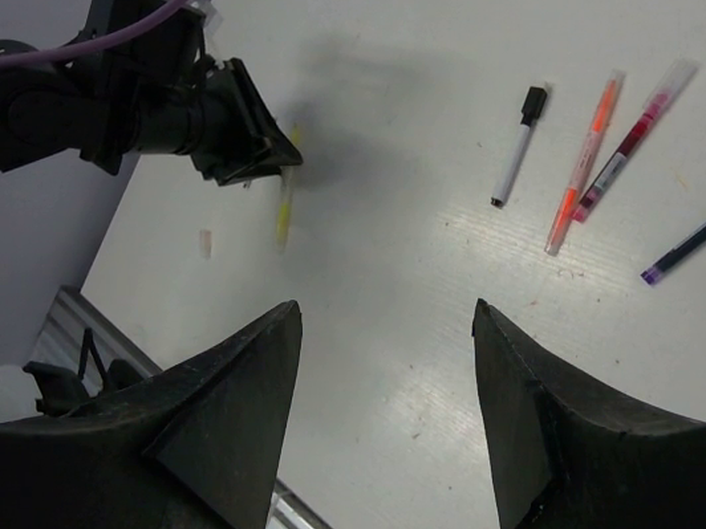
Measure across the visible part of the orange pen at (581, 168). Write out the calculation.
Real size ≈ 15.5 cm
Opposite edges: (549, 254), (619, 72)
Size in the image = √((619 - 549)² + (254 - 72)²) = 195 px
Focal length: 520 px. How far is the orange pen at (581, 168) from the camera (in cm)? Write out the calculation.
Distance = focal length × real size / size in the image = 520 × 15.5 / 195 = 41.3 cm
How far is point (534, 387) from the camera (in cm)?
8.7
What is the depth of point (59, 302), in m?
0.746
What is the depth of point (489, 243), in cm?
43.4
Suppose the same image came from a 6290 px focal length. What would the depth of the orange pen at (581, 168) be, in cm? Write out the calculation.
Distance = focal length × real size / size in the image = 6290 × 15.5 / 195 = 500.0 cm
